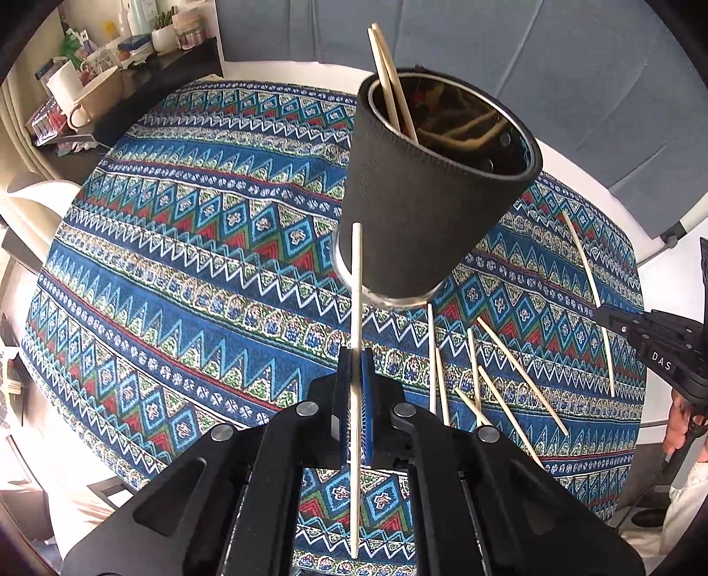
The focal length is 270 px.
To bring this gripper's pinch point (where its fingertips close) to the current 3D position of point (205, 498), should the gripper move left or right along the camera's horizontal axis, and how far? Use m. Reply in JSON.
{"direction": "left", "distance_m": 0.034}

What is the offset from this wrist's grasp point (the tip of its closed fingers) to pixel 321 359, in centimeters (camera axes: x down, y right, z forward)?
(2.4, -2.6, 9.2)

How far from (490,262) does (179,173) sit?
39.4 cm

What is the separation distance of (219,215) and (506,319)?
1.065ft

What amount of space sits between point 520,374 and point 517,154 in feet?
0.70

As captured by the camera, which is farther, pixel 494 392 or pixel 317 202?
pixel 317 202

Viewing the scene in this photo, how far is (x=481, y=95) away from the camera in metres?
0.13

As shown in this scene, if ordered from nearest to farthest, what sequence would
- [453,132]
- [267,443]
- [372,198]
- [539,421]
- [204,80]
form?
[267,443]
[372,198]
[453,132]
[539,421]
[204,80]

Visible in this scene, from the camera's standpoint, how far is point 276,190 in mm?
271

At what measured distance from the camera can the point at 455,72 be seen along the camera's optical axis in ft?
1.12

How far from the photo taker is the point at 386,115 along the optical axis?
0.14m

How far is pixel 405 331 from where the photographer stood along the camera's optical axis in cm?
23.9

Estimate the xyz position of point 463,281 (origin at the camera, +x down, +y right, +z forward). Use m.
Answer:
(-0.008, 0.113, 0.265)

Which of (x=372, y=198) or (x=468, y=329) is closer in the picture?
(x=372, y=198)

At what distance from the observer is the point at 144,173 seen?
274 mm

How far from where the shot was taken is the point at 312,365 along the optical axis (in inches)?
8.68

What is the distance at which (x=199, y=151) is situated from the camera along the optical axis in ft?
0.96

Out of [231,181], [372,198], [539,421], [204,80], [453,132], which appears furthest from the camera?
[204,80]

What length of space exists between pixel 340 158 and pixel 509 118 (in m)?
0.22

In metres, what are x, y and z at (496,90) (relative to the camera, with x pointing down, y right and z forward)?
(-0.354, 0.256, 0.341)

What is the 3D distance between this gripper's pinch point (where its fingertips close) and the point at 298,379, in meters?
0.10

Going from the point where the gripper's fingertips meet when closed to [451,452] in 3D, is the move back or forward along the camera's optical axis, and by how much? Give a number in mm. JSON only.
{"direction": "back", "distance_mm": 71}

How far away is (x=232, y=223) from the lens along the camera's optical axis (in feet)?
0.85

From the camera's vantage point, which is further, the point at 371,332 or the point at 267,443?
the point at 371,332

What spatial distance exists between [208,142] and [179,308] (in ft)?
0.78

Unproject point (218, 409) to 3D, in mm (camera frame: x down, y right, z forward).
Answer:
(102, -115, 197)

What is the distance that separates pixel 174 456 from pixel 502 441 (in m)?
0.26
